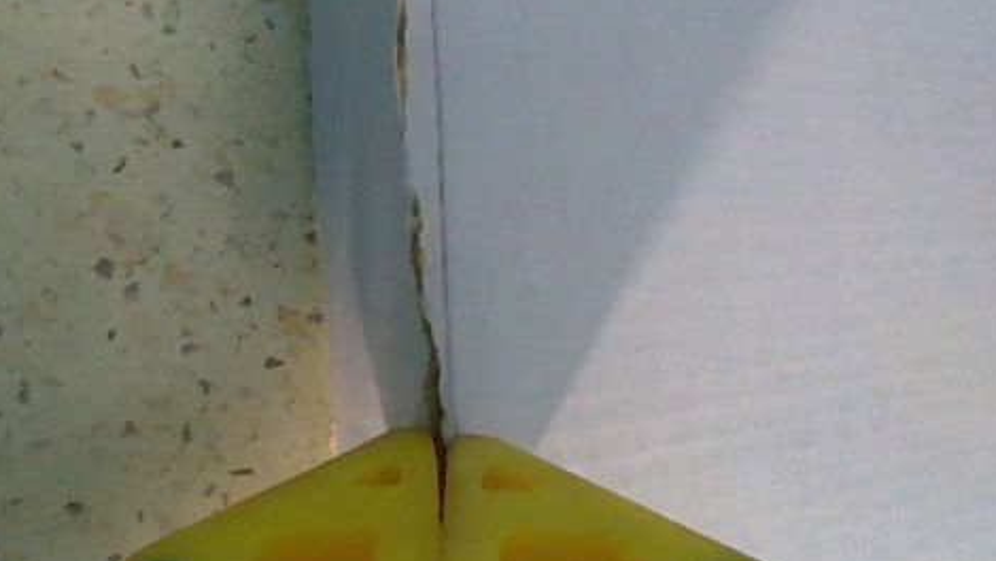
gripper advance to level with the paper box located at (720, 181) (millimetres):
35
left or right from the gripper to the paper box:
right
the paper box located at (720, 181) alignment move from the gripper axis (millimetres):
38 right, then 21 up
